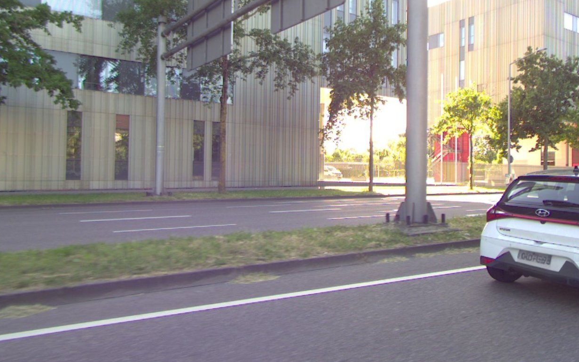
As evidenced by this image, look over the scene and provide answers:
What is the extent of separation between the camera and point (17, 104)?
23261 millimetres

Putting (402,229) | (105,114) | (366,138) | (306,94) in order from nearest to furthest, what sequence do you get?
1. (402,229)
2. (105,114)
3. (366,138)
4. (306,94)

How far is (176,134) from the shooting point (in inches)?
1113

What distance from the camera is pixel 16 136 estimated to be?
918 inches

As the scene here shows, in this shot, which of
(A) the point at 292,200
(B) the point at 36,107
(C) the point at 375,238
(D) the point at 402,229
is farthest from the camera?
(B) the point at 36,107

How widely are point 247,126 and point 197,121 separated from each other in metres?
3.68

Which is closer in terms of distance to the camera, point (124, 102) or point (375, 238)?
point (375, 238)

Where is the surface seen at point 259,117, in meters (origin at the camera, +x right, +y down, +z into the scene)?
(-2.13, -4.20, 31.73)

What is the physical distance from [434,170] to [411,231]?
118ft

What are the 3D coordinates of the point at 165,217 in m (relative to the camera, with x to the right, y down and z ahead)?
(-3.22, 0.91, 11.91)

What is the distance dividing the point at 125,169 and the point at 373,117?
15.1 m

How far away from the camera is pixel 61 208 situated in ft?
47.7

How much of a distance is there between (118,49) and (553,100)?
114ft

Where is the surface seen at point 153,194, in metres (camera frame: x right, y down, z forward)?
(-5.81, 0.57, 19.58)

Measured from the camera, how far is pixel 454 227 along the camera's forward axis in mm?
5121

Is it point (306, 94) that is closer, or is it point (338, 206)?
point (338, 206)

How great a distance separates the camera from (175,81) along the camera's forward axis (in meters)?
28.3

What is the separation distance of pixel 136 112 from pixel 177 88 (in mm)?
3099

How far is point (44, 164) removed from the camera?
24132 mm

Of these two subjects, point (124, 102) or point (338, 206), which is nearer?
point (338, 206)

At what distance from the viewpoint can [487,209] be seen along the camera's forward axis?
4807 millimetres

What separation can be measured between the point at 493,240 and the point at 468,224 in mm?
343

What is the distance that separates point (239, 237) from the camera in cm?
719
